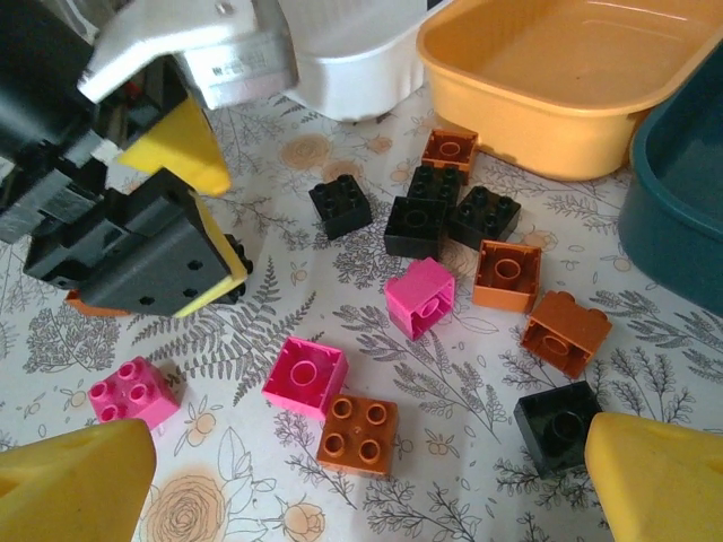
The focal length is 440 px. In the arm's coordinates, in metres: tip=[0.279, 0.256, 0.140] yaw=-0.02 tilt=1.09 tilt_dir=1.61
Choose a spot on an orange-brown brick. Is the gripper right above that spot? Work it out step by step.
Orange-brown brick: pixel (359, 428)
Going straight down, the gripper lands at: (405, 521)
Gap right in the picture ≈ -0.017 m
Gap up in the picture ≈ 0.036 m
Picture right, in the arm's axes = (cos(yaw), sin(yaw)) = (cos(-0.02), sin(-0.02)) = (1.000, -0.020)
Picture up, in the arm's axes = (-sin(yaw), cos(yaw)) = (0.020, 1.000)
Move = gap right * picture right + gap up * picture up = -0.017 * (1.000, -0.020) + 0.036 * (0.020, 1.000) = (-0.016, 0.036) m
New position = tip + move = (0.279, 0.256) + (-0.016, 0.036) = (0.263, 0.292) m
Distance to move = sqrt((-0.016)^2 + 0.036^2) = 0.039 m
Lined up (within 0.02 m)? 0.039 >= 0.02, so no
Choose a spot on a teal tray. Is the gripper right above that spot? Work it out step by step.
Teal tray: pixel (671, 215)
Going straight down, the gripper lands at: (405, 521)
Gap right in the picture ≈ 0.129 m
Gap up in the picture ≈ 0.105 m
Picture right, in the arm's axes = (cos(yaw), sin(yaw)) = (cos(-0.02), sin(-0.02)) = (1.000, -0.020)
Picture up, in the arm's axes = (-sin(yaw), cos(yaw)) = (0.020, 1.000)
Move = gap right * picture right + gap up * picture up = 0.129 * (1.000, -0.020) + 0.105 * (0.020, 1.000) = (0.131, 0.102) m
New position = tip + move = (0.279, 0.256) + (0.131, 0.102) = (0.410, 0.358) m
Distance to move = sqrt(0.131^2 + 0.102^2) = 0.166 m
Lined up (within 0.02 m)? 0.166 >= 0.02, so no
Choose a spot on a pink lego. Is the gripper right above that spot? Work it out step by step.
Pink lego: pixel (307, 375)
Going straight down, the gripper lands at: (405, 521)
Gap right in the picture ≈ -0.042 m
Gap up in the picture ≈ 0.062 m
Picture right, in the arm's axes = (cos(yaw), sin(yaw)) = (cos(-0.02), sin(-0.02)) = (1.000, -0.020)
Picture up, in the arm's axes = (-sin(yaw), cos(yaw)) = (0.020, 1.000)
Move = gap right * picture right + gap up * picture up = -0.042 * (1.000, -0.020) + 0.062 * (0.020, 1.000) = (-0.041, 0.063) m
New position = tip + move = (0.279, 0.256) + (-0.041, 0.063) = (0.238, 0.319) m
Distance to move = sqrt((-0.041)^2 + 0.063^2) = 0.075 m
Lined up (within 0.02 m)? 0.075 >= 0.02, so no
